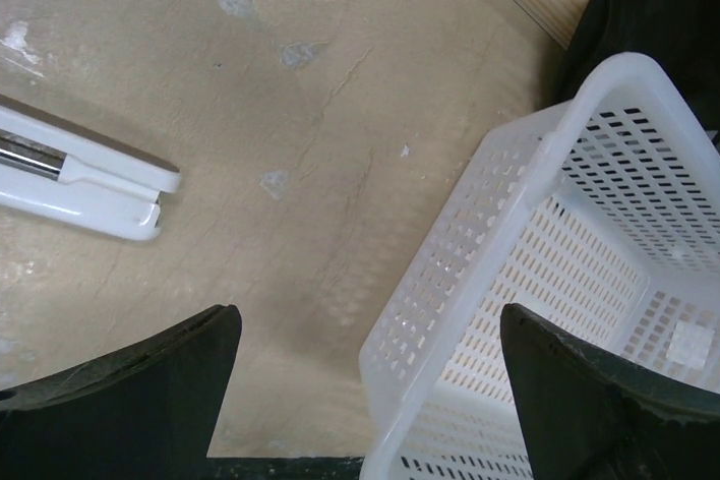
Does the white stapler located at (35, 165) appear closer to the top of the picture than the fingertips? Yes.
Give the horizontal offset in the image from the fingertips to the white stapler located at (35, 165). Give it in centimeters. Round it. Left: 13 centimeters.
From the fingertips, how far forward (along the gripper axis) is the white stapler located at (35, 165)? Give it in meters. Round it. 0.06 meters.
